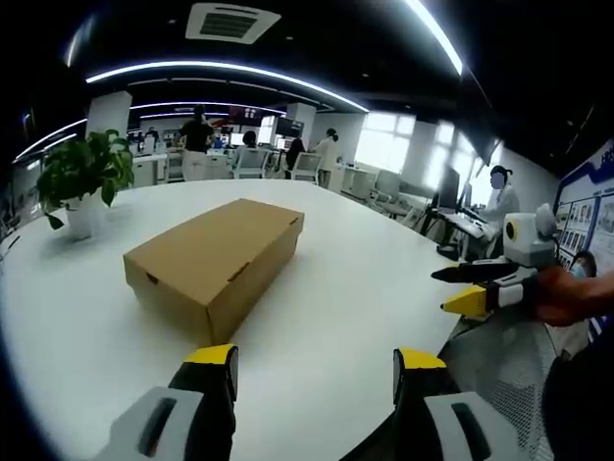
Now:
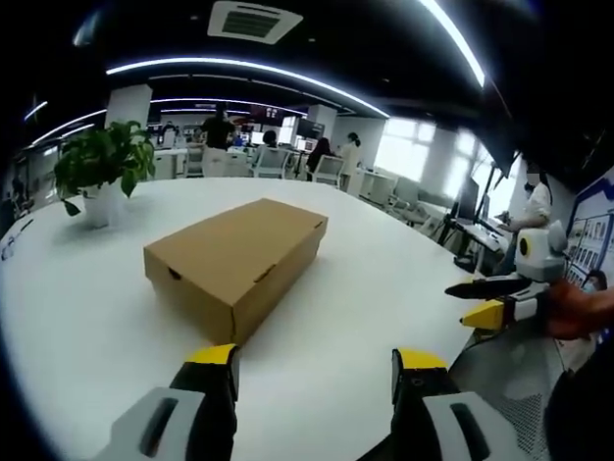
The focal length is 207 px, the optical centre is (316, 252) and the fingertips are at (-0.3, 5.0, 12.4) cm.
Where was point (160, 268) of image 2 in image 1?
[139, 274]
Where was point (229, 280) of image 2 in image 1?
[203, 280]
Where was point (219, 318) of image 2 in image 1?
[197, 319]
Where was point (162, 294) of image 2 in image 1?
[143, 300]
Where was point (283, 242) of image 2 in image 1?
[258, 240]
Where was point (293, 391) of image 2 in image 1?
[278, 388]
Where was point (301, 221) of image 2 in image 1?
[276, 218]
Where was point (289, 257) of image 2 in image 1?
[265, 254]
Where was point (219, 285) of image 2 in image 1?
[194, 286]
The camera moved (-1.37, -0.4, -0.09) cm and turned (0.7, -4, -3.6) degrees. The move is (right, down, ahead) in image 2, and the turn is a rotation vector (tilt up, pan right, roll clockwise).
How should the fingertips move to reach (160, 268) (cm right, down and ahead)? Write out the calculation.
Match in image 1: (139, 274)
Lens distortion: too large to triangulate
Estimated depth: about 18.9 cm
Right of the camera: about -18.1 cm
Down from the camera: about 1.8 cm
Offset = (right, down, depth) - fingertips = (-18.1, 1.8, 18.9) - (-0.3, 5.0, 12.4) = (-17.8, -3.2, 6.5) cm
Between the fingers? no
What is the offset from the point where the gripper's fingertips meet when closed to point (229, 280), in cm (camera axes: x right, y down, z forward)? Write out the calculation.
Match in image 1: (203, 280)
Lens distortion: too large to triangulate
Estimated depth: about 18.9 cm
Right of the camera: about -8.6 cm
Down from the camera: about 2.7 cm
Offset = (right, down, depth) - fingertips = (-8.6, 2.7, 18.9) - (-0.3, 5.0, 12.4) = (-8.3, -2.3, 6.5) cm
Between the fingers? no
